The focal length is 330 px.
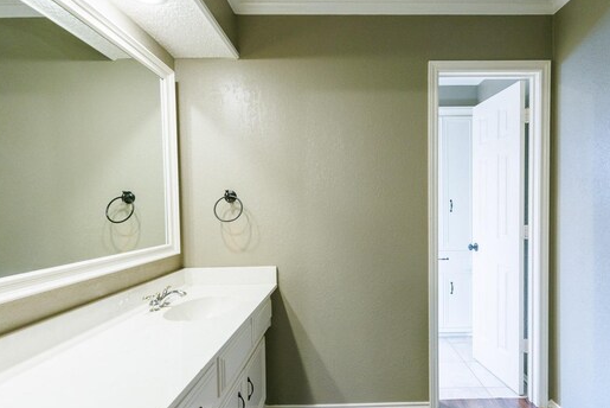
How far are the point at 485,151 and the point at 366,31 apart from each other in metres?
1.33

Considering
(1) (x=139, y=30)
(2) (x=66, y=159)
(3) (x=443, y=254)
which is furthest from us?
(3) (x=443, y=254)

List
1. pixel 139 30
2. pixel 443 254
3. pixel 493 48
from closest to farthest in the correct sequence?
pixel 139 30 → pixel 493 48 → pixel 443 254

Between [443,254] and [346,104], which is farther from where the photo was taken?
[443,254]

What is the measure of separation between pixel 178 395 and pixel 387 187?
63.2 inches

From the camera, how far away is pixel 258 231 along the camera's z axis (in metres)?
2.08

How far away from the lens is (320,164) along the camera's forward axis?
6.82 feet

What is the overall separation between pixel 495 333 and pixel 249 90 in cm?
246

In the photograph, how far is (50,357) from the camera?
1.08 meters

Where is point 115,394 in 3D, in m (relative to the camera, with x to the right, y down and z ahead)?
(-0.47, 0.47, 0.82)

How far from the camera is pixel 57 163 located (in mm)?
1293

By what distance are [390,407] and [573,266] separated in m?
1.38

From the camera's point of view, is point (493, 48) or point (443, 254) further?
point (443, 254)

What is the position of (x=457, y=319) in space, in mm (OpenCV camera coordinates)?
(1568, 1186, 3292)

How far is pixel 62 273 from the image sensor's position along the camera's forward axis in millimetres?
1245

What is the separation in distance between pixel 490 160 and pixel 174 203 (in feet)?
7.48

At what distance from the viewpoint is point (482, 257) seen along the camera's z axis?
103 inches

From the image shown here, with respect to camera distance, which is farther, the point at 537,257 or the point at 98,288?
the point at 537,257

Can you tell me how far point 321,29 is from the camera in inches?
82.8

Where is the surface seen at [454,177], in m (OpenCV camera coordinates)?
(1.51, -0.26, 3.32)

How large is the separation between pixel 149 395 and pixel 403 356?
1.65m

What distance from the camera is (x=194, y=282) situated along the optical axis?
206cm

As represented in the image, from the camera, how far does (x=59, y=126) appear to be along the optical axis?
1.31 meters
